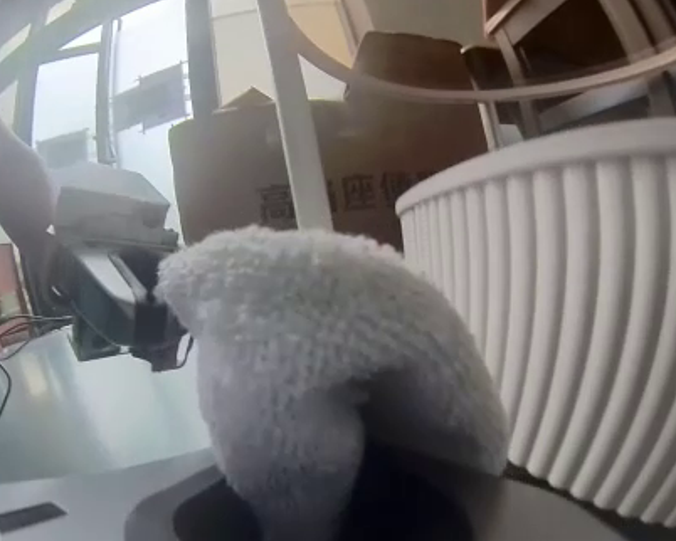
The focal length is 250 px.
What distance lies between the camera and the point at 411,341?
0.214 ft

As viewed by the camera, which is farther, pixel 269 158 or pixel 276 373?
pixel 269 158

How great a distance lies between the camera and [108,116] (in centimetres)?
125.7

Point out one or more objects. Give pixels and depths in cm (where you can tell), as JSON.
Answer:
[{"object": "pale post", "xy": [285, 91]}, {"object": "fluffy white cloth", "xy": [323, 372], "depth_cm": 6.0}]

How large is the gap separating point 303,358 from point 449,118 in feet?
2.266

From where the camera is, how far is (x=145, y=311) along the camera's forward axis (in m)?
0.093

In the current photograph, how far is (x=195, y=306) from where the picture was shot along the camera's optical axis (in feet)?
0.194

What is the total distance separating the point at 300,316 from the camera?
0.063 m

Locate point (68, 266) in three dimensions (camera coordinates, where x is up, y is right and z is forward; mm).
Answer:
(10, -162, 106)

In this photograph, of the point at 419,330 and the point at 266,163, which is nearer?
the point at 419,330

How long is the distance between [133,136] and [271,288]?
6.714 ft

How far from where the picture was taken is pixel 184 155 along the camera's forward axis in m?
0.454

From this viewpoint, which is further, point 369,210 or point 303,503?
point 369,210

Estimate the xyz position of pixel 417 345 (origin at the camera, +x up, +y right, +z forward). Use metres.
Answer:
(-0.019, 0.022, 0.065)

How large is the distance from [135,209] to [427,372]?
0.219 m

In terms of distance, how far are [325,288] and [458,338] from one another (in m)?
0.040

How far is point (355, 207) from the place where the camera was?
0.535 metres

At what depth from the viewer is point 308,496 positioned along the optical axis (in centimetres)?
5.6
